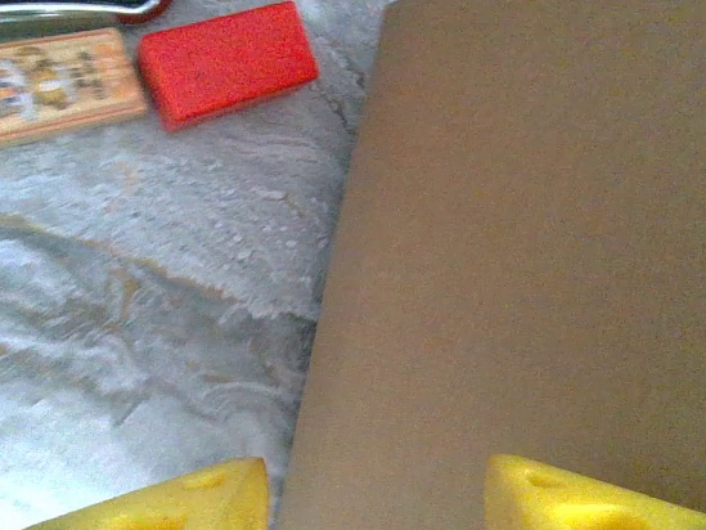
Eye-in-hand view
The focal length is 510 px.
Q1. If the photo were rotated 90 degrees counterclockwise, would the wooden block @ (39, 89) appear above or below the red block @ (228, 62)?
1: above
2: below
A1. 2

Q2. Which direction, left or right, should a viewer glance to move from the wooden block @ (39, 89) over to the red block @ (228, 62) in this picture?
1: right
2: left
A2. 1

